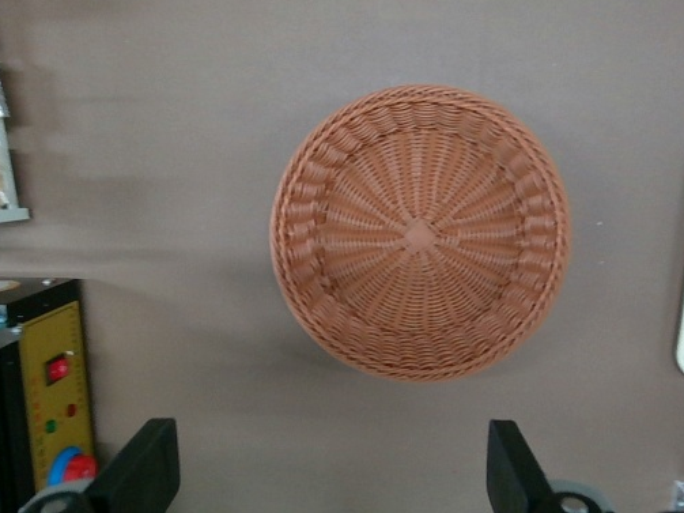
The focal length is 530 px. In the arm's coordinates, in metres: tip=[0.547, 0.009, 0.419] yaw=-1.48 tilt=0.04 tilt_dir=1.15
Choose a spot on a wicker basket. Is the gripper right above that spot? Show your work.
Wicker basket: at (419, 234)
Going straight down, the gripper lands at: (376, 251)
Error right in the image: about 0.047 m
Error up in the image: about 0.018 m
Image right, in the arm's axes = (cos(yaw), sin(yaw)) = (cos(-1.48), sin(-1.48)) = (0.091, -0.996)
Image up, in the arm's axes = (-sin(yaw), cos(yaw)) = (0.996, 0.091)
Move = error right * image right + error up * image up = 0.047 * (0.091, -0.996) + 0.018 * (0.996, 0.091) = (0.022, -0.045) m
Target = tip + move = (0.547, 0.009) + (0.022, -0.045) = (0.569, -0.036) m
Length of the move = sqrt(0.022^2 + (-0.045)^2) = 0.050 m
Lined up (within 0.02 m)? 0.050 >= 0.02, so no
